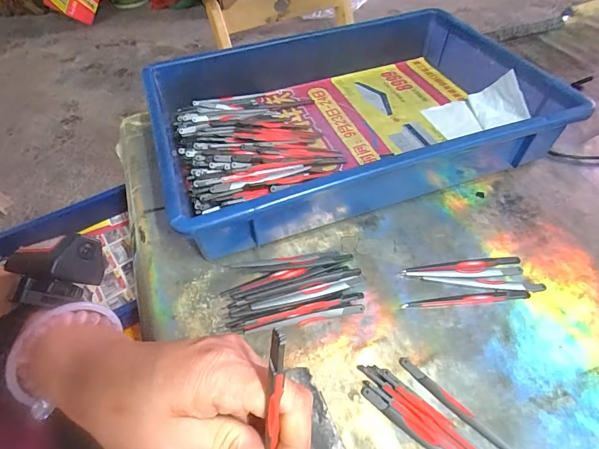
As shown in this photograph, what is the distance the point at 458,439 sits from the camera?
0.250 metres

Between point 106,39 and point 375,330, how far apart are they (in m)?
2.314

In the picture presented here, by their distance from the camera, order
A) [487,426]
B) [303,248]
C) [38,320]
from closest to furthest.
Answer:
[38,320]
[487,426]
[303,248]

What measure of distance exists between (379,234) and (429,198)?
78 mm

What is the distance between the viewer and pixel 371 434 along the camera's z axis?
261 millimetres

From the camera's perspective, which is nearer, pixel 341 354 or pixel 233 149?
pixel 341 354

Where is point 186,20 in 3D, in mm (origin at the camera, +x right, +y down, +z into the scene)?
(-620, -1124, 2001)

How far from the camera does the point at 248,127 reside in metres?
0.426

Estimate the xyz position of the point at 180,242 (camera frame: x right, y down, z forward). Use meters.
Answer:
(-0.121, 0.019, 0.372)

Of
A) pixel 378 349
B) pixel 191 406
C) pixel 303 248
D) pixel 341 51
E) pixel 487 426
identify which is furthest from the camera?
pixel 341 51

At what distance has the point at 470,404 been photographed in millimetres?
270

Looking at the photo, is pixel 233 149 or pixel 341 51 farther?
pixel 341 51

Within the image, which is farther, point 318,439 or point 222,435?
point 318,439

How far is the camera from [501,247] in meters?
0.355

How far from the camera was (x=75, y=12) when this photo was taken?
2.179 metres

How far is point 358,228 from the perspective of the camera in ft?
1.231

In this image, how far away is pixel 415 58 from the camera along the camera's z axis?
570mm

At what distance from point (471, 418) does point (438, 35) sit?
48.6 centimetres

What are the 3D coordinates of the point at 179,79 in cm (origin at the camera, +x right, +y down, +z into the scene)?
(-16.3, -19.7, 49.4)

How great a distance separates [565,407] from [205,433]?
25.3cm

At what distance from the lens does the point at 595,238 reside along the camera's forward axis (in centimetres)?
36.2

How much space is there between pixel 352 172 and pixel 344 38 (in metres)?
0.291

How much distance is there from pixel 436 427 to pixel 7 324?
0.930 feet
